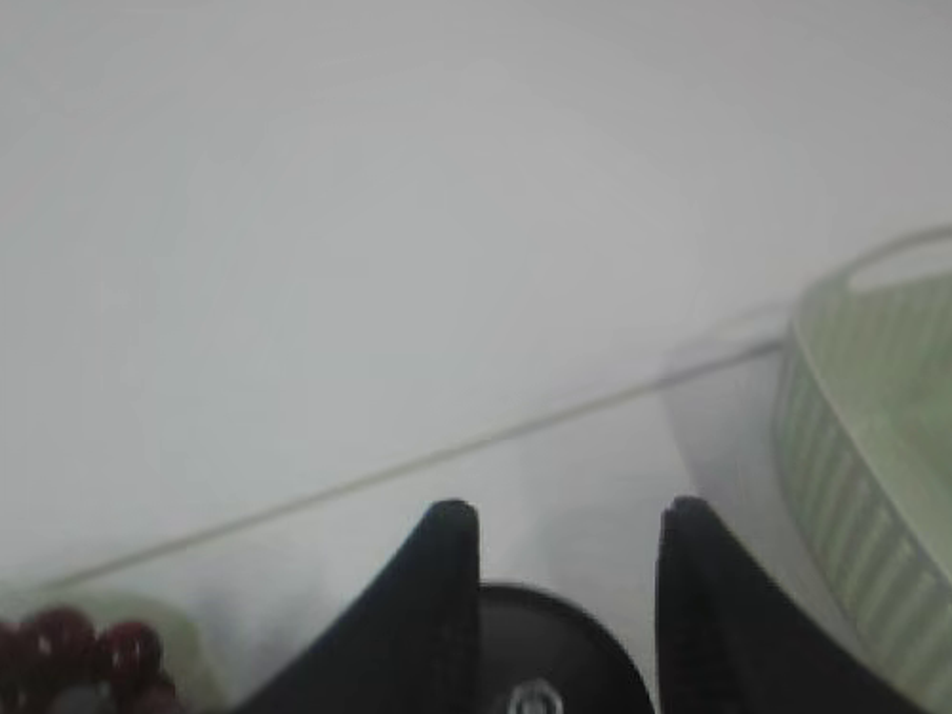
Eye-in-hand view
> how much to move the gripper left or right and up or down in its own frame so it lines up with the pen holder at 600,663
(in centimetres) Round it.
Right: 1 centimetre, down: 9 centimetres.
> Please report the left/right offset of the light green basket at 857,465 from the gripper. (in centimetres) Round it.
Right: 9 centimetres.
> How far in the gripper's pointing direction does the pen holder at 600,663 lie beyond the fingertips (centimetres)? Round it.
9 centimetres.
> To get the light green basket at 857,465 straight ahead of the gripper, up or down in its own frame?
Down.
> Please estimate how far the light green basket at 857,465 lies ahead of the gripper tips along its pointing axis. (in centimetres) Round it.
16 centimetres.
